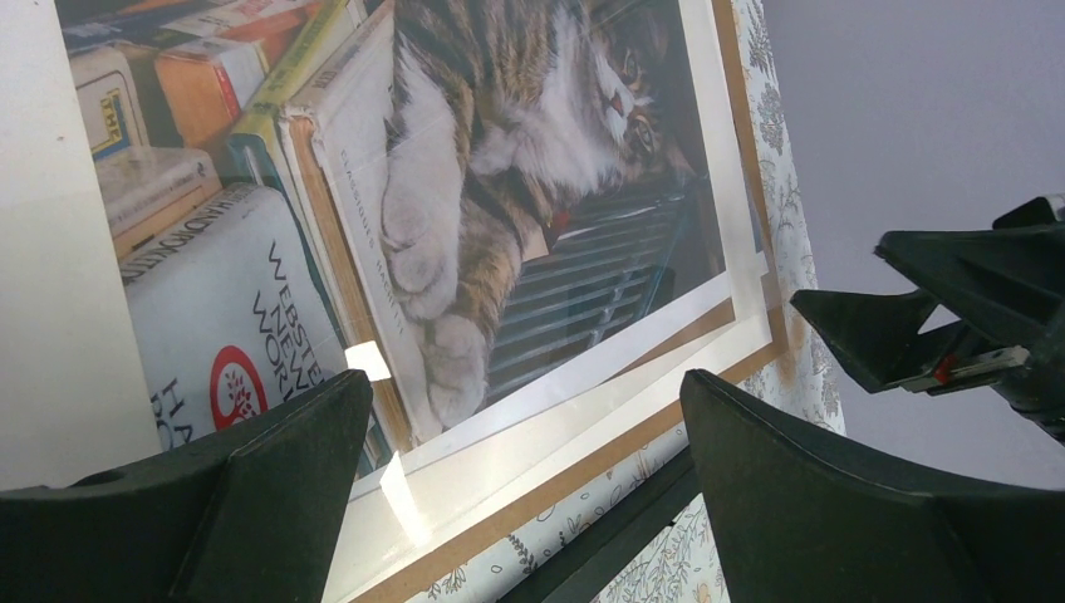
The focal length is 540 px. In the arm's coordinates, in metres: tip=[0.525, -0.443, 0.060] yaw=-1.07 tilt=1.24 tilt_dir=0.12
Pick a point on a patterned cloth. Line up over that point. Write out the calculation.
Patterned cloth: at (675, 572)
Spot straight below the gripper: (442, 380)
Offset right in the picture ≈ 0.147 m
Offset up in the picture ≈ -0.086 m
Picture right, in the arm's axes = (cos(yaw), sin(yaw)) = (cos(-1.07), sin(-1.07)) = (0.480, -0.877)
Picture up, in the arm's axes = (-sin(yaw), cos(yaw)) = (0.877, 0.480)
Move = offset right · picture right + offset up · picture up = 0.147 · (0.480, -0.877) + (-0.086) · (0.877, 0.480) = (-0.005, -0.170) m
Goal = tip + move = (0.525, -0.443) + (-0.005, -0.170) = (0.520, -0.613) m
Distance to move = √((-0.005)² + (-0.170)²) = 0.170 m
Lined up to begin with (within 0.02 m)? 0.170 ≥ 0.02, so no
